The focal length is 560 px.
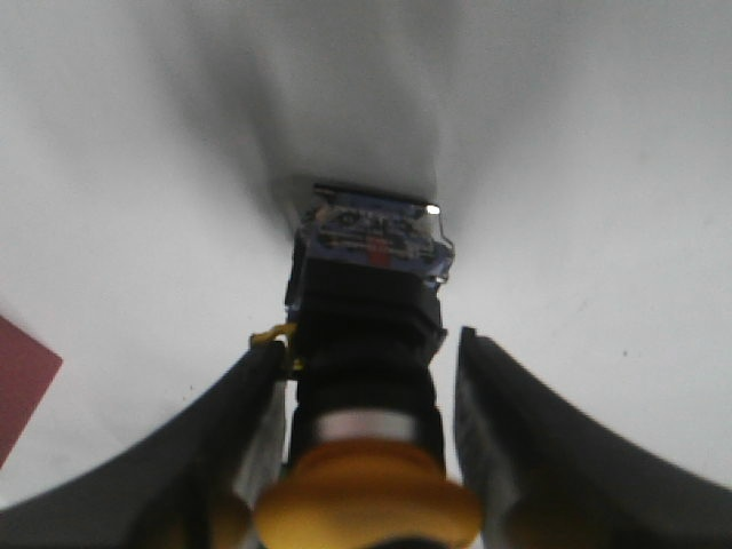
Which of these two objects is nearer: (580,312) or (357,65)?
(357,65)

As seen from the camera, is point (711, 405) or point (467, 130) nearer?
point (467, 130)

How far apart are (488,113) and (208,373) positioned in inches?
5.55

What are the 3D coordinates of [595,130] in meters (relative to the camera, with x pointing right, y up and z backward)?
(0.053, 0.027, -0.130)

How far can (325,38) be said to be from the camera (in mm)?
122

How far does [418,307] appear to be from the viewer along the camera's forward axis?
0.108 metres

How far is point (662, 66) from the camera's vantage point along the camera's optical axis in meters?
0.119

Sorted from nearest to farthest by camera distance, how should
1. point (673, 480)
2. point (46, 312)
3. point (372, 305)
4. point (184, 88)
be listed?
point (673, 480) → point (372, 305) → point (184, 88) → point (46, 312)

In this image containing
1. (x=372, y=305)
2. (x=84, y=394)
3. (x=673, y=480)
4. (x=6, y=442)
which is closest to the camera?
(x=673, y=480)

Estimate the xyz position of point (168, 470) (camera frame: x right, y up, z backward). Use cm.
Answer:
(-2.5, -2.8, -7.1)

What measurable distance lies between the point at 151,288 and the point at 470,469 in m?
0.118

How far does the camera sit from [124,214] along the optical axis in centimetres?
15.8

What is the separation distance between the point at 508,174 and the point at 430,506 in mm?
86

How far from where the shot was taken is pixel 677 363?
0.588 feet

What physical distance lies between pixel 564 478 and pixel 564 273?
0.319 feet

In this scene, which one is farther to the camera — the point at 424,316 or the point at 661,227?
the point at 661,227

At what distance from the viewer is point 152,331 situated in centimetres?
19.2

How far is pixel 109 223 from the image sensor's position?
16.0cm

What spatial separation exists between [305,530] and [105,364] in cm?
15.7

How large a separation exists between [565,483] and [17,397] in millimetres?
164

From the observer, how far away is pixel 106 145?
0.469 ft

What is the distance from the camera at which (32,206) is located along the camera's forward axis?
158 millimetres

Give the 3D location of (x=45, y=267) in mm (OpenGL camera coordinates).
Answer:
(-99, -5, -174)
